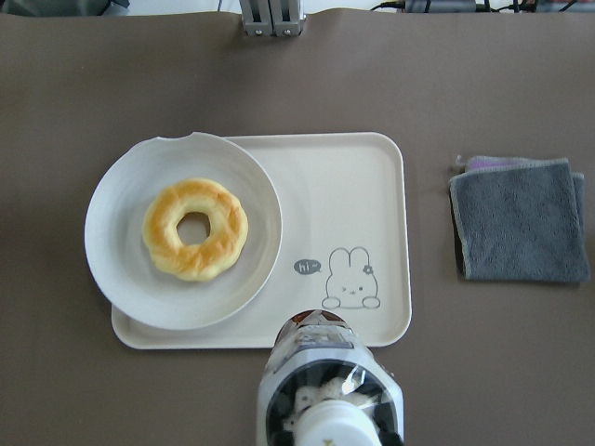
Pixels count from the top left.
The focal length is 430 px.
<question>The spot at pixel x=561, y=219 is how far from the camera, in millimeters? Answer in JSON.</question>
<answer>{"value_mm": 445}</answer>
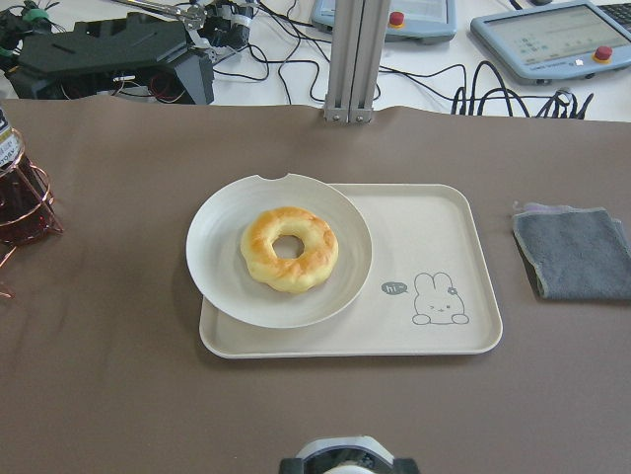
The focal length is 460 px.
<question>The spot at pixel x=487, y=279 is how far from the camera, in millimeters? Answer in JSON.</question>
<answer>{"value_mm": 501}</answer>
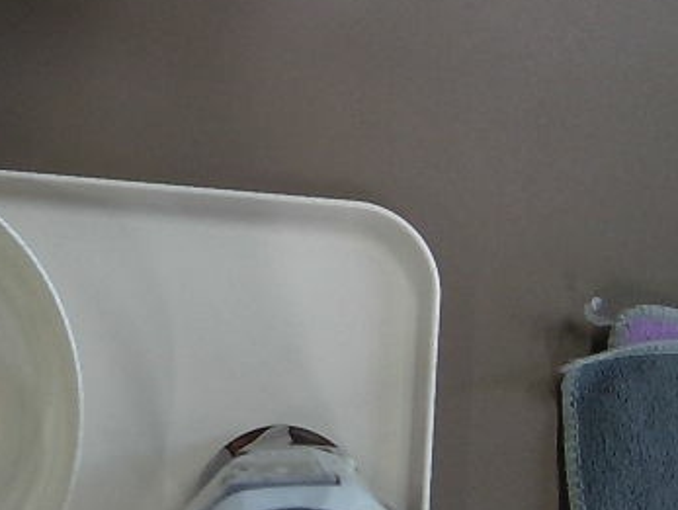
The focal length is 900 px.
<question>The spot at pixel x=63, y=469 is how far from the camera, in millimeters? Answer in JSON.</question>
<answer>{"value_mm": 326}</answer>
